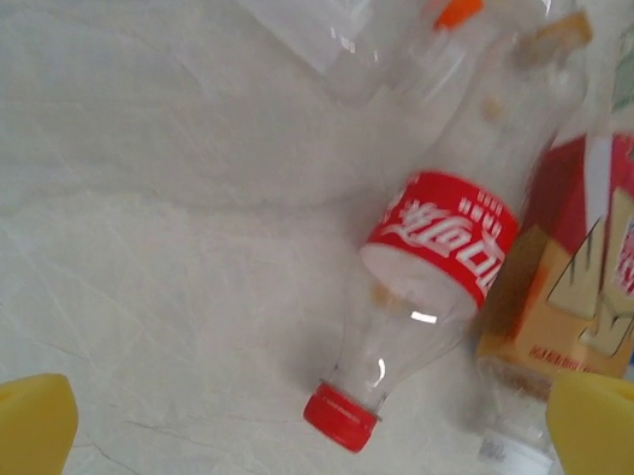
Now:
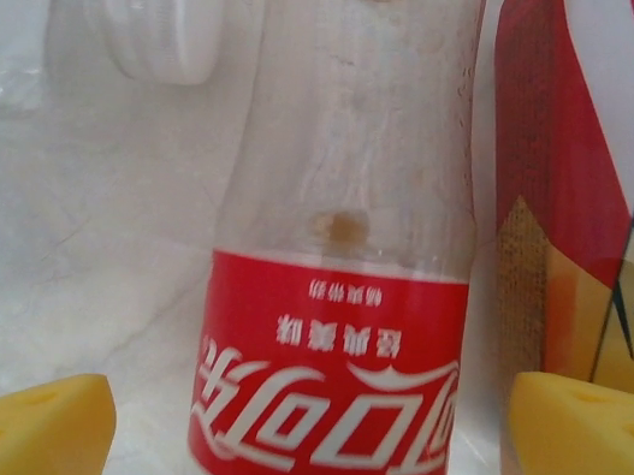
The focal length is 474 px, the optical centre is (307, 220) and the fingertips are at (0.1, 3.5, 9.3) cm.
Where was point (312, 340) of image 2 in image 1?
[473, 212]
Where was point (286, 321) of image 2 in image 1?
[464, 201]
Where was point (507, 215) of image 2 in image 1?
[527, 230]
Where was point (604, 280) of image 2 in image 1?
[570, 253]
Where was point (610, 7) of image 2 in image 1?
[601, 163]
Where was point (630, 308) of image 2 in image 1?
[576, 265]
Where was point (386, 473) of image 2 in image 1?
[477, 279]
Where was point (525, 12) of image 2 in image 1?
[560, 157]
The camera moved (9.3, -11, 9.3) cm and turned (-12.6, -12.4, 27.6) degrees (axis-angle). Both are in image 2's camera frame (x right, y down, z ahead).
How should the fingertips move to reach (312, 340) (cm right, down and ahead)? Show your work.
Same point in image 1: (473, 212)
Lens distortion: small
Corrected for the turn = (473, 212) rotated by (12.6, 12.4, -27.6) degrees = (553, -14)
Disparity in y = -14 − 340 = -354 px
Pixels from centre = -14 − 220 = -234 px
Depth = (focal length × move down − pixels from centre × move ahead) / disparity = (474 × (-11) − (-234) × 9.3) / (-354) = (-5214 − (-2176.2)) / (-354) = -3037.8 / (-354) = 8.6 cm
Right of the camera = (x − centre x) × depth / focal length = (312 − 307) × 8.6 / 474 = 0.1 cm
Down from the camera = (y − centre y) × depth / focal length = (340 − 220) × 8.6 / 474 = 2.2 cm
Offset = (right, down, depth) − fingertips = (0.1, 2.2, 8.6) − (0.1, 3.5, 9.3) = (0.0, -1.3, -0.7) cm
Between the fingers? maybe
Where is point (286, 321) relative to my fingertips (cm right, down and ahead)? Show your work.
Same point in image 1: (464, 201)
Lens distortion: small
Corrected for the turn = (464, 201) rotated by (12.6, 12.4, -27.6) degrees = (538, -20)
Disparity in y = -20 − 321 = -341 px
Pixels from centre = -20 − 220 = -240 px
Depth = (focal length × move down − pixels from centre × move ahead) / disparity = (474 × (-11) − (-240) × 9.3) / (-341) = (-5214 − (-2232)) / (-341) = -2982 / (-341) = 8.7 cm
Right of the camera = (x − centre x) × depth / focal length = (286 − 307) × 8.7 / 474 = -0.4 cm
Down from the camera = (y − centre y) × depth / focal length = (321 − 220) × 8.7 / 474 = 1.9 cm
Offset = (right, down, depth) − fingertips = (-0.4, 1.9, 8.7) − (0.1, 3.5, 9.3) = (-0.5, -1.6, -0.6) cm
Between the fingers? maybe
